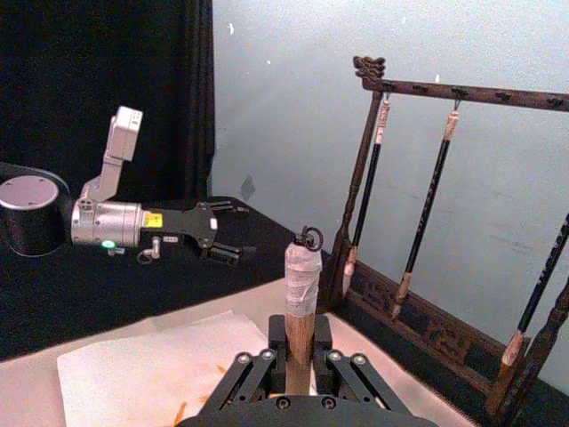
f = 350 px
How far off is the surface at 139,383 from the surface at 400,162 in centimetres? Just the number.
49.7

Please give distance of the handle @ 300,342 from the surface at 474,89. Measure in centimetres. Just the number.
31.3

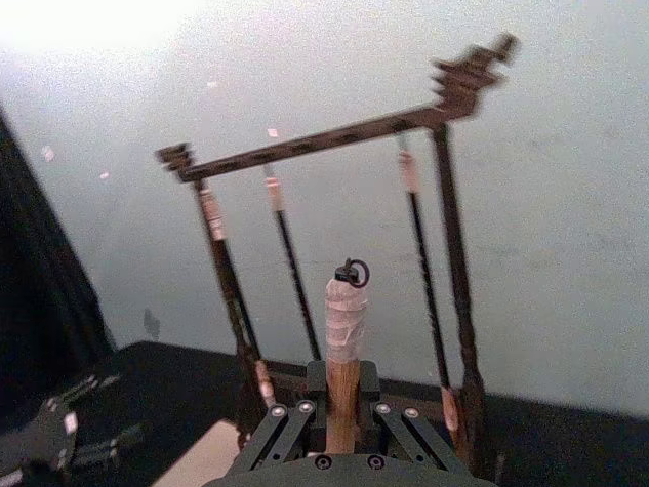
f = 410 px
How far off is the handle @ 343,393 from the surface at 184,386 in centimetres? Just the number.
62.1

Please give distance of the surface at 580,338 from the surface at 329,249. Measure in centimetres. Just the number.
30.5

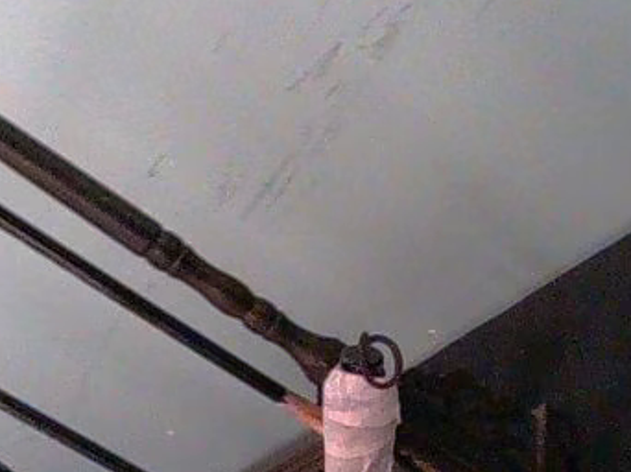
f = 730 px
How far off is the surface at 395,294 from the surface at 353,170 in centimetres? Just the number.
9.8

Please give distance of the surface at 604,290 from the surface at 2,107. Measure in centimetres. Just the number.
36.1

